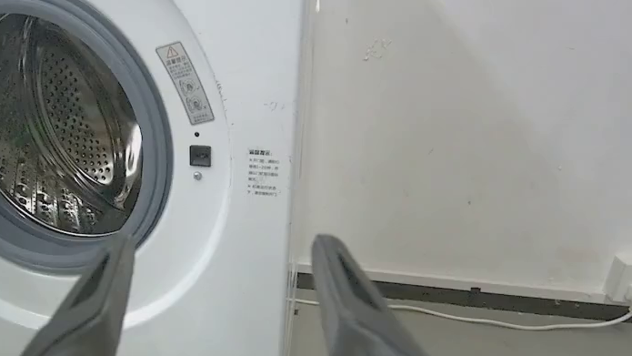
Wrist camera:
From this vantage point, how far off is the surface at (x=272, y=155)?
0.426 m, roughly.

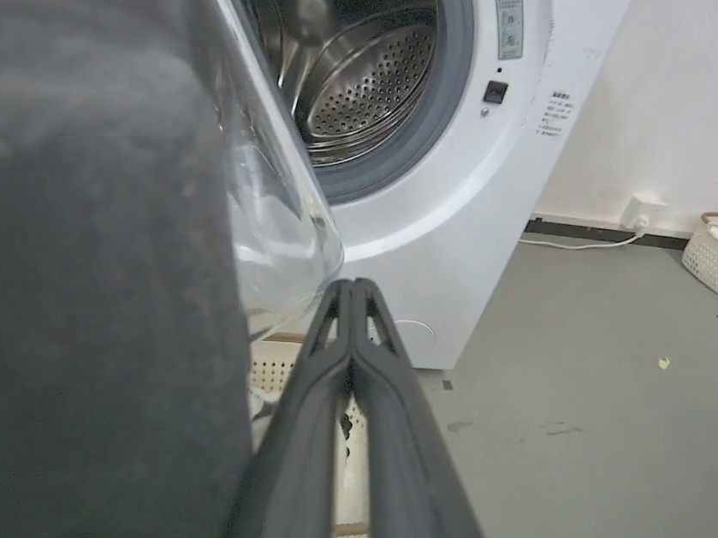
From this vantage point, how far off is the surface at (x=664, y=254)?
1.249 m, roughly.

